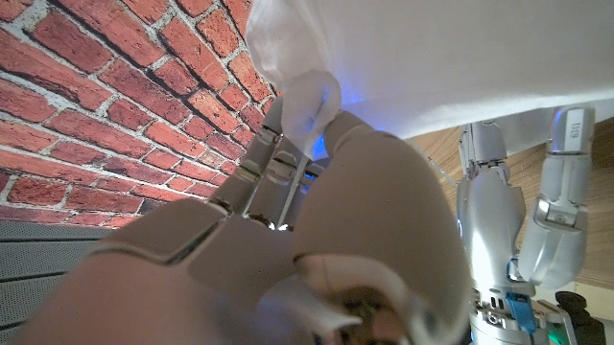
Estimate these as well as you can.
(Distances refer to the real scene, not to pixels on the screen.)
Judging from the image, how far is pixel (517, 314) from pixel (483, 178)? About 10.2 centimetres.
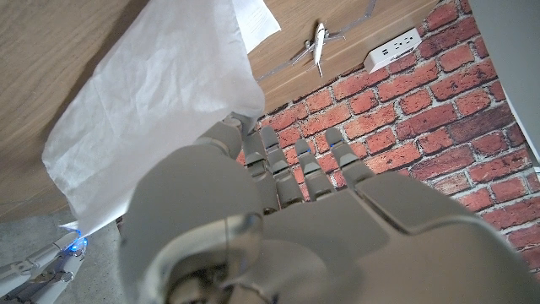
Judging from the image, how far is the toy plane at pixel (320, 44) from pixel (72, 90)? About 42.6 centimetres.
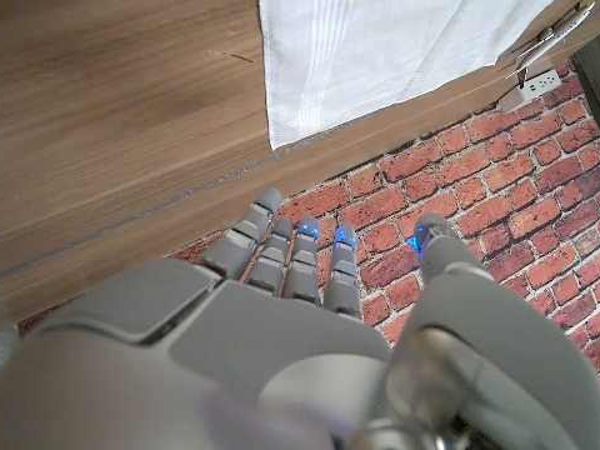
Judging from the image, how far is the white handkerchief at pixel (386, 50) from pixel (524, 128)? About 75.7 centimetres.
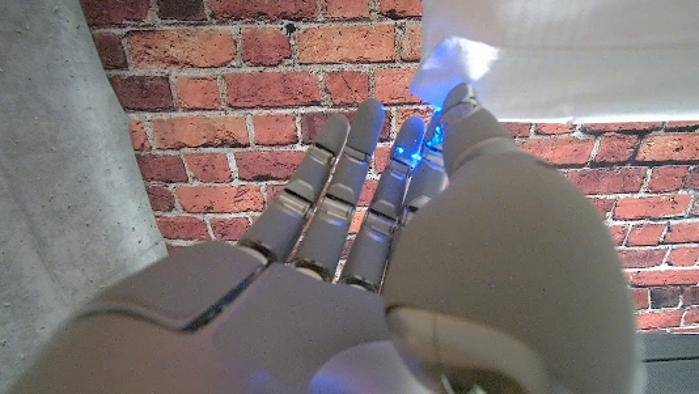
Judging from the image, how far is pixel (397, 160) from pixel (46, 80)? About 76.6 centimetres.
